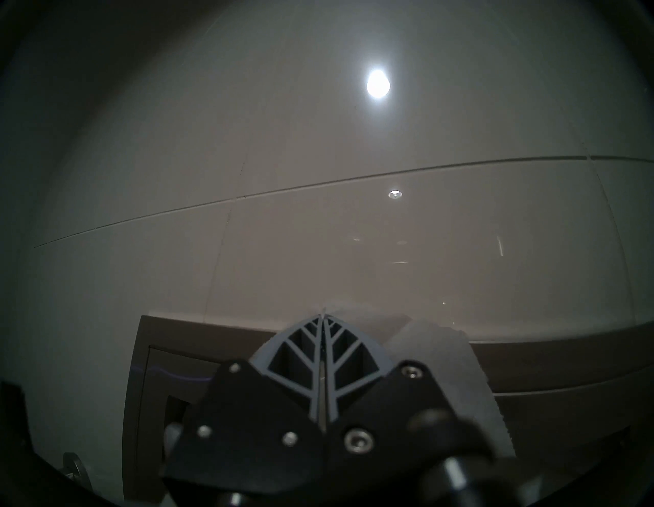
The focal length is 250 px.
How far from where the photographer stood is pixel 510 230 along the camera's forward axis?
0.14 metres

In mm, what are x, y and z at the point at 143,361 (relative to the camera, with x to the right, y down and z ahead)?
(-159, 97, 197)

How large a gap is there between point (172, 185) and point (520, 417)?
1.258 ft

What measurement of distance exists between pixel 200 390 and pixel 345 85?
31.0 cm

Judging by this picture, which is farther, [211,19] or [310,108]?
[211,19]

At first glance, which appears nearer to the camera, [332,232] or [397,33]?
[332,232]

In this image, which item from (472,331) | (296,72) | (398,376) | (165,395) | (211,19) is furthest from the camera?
(211,19)

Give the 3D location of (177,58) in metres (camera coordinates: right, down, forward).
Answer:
(-0.377, -0.503, 0.544)

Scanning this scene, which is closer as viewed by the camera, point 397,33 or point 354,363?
point 354,363

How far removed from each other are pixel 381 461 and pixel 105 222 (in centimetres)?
45.6

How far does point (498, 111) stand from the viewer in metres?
0.17

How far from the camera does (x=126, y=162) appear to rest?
384 mm

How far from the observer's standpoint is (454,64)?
0.21 m

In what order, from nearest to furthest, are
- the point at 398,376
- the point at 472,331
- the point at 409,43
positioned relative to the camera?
the point at 398,376, the point at 472,331, the point at 409,43

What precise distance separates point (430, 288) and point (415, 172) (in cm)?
8.8

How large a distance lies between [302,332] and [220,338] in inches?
4.38

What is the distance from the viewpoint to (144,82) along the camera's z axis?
0.57m

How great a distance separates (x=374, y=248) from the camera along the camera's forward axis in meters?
0.17

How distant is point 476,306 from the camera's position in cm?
13.6

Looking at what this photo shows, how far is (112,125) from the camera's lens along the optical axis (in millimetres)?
537

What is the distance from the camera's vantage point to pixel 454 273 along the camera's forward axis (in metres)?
0.15

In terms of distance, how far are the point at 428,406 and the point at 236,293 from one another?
0.17 meters

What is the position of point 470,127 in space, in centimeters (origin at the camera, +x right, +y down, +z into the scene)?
(11.6, -9.7, 17.8)
